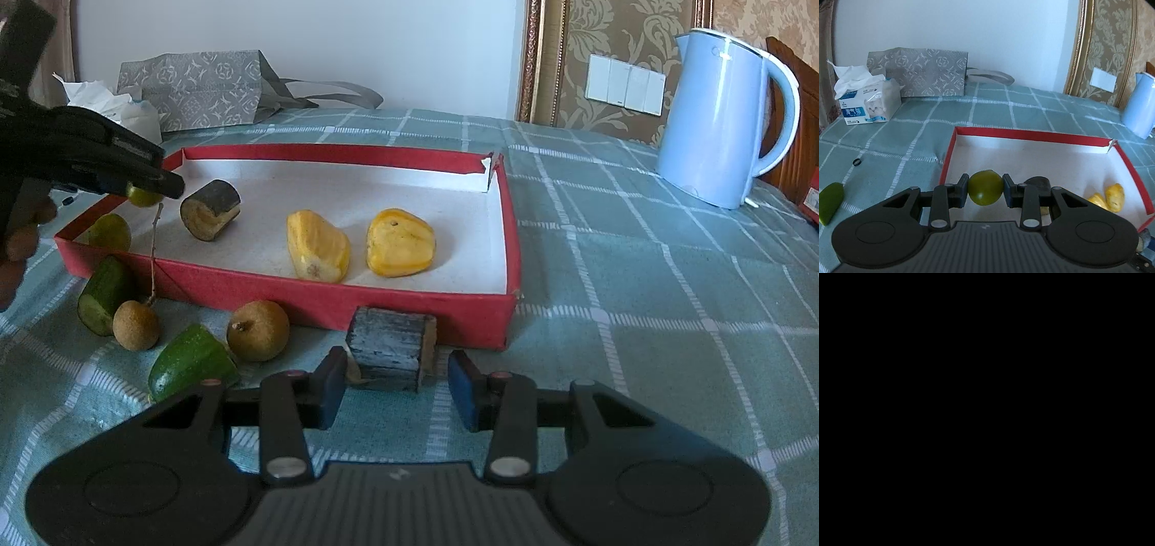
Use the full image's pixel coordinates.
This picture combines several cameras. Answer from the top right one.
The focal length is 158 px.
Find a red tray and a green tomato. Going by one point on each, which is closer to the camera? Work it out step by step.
Red tray: pixel (1029, 134), depth ≈ 24.1 cm
Green tomato: pixel (986, 190), depth ≈ 12.5 cm
Compare the depths: 12.5 < 24.1
Answer: green tomato
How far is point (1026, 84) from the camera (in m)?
0.673
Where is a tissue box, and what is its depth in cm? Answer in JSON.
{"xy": [869, 101], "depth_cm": 24.0}
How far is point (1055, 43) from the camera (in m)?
0.552
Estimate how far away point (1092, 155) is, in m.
0.253
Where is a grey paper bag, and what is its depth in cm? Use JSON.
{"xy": [918, 73], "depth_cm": 34.6}
